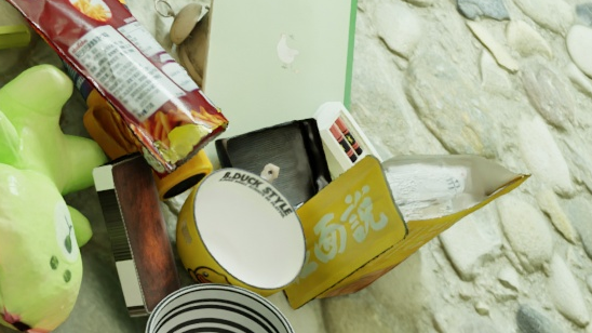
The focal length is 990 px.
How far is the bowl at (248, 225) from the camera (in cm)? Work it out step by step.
Opposite edges: (175, 234), (304, 234)
Actual size ≈ 11.3 cm
Size in the image = 304 - 175 = 129 px
Depth = focal length × actual size / size in the image = 990 × 11.3 / 129 = 86.7 cm
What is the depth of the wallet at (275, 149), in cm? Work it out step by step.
Opposite edges: (221, 167), (321, 141)
Actual size ≈ 9.9 cm
Size in the image = √((321 - 221)² + (167 - 141)²) = 103 px
Depth = focal length × actual size / size in the image = 990 × 9.9 / 103 = 95.2 cm
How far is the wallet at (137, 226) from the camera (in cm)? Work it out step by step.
Opposite edges: (111, 163), (152, 310)
Actual size ≈ 12.3 cm
Size in the image = √((152 - 111)² + (310 - 163)²) = 153 px
Depth = focal length × actual size / size in the image = 990 × 12.3 / 153 = 79.6 cm
